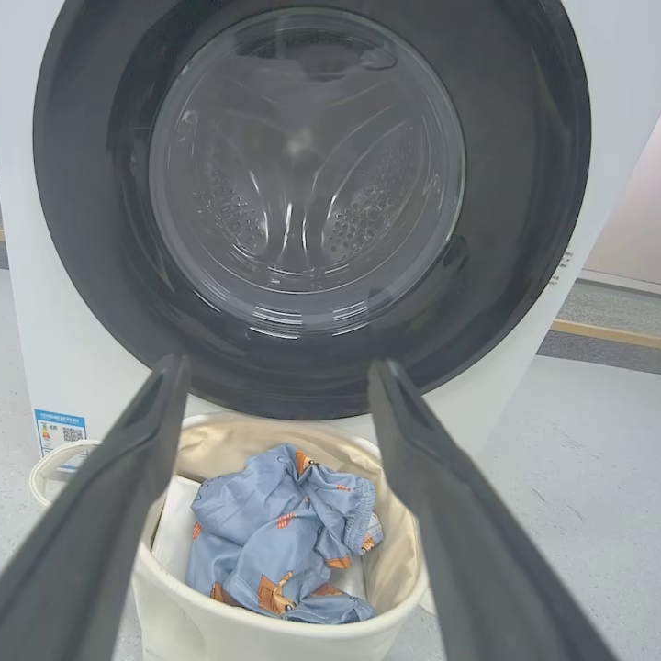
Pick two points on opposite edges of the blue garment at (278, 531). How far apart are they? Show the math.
True size ≈ 20.1 cm
Edge pixels: (196, 524), (381, 540)
Size in pixels = √((381 - 196)² + (540 - 524)²) = 186 px
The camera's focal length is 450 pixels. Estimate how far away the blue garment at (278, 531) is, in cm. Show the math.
Depth = focal length × true size / size in pixels = 450 × 20.1 / 186 = 48.6 cm
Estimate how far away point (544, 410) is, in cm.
106.6
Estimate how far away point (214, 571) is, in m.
0.436
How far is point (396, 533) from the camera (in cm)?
48.9
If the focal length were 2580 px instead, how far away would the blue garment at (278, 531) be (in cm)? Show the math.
Depth = focal length × true size / size in pixels = 2580 × 20.1 / 186 = 278.8 cm
